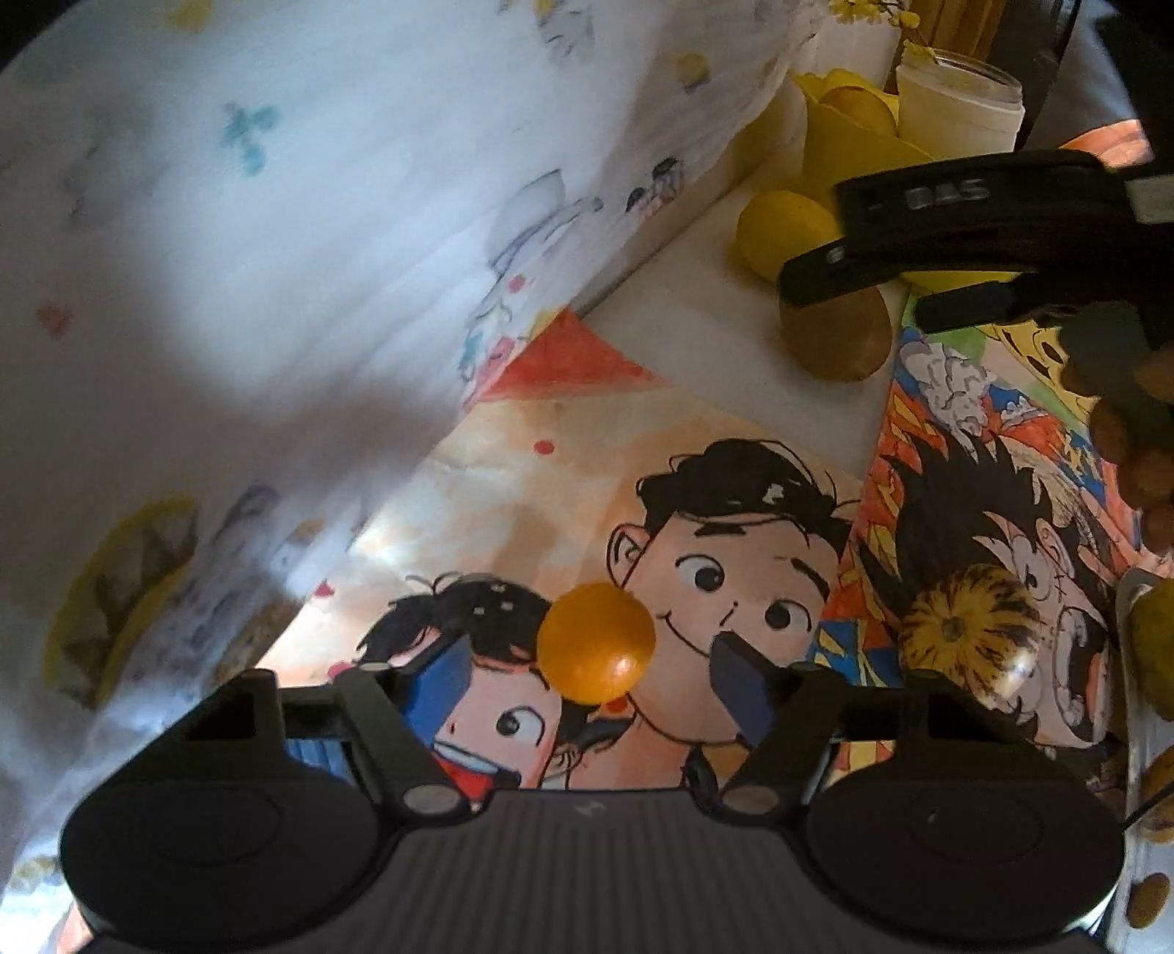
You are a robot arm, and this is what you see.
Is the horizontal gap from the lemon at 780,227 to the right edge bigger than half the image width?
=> No
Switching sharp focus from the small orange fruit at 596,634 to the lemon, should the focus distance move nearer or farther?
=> Farther
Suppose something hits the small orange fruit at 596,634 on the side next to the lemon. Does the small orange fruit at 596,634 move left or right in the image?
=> Left
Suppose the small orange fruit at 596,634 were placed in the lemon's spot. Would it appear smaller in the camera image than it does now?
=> Yes
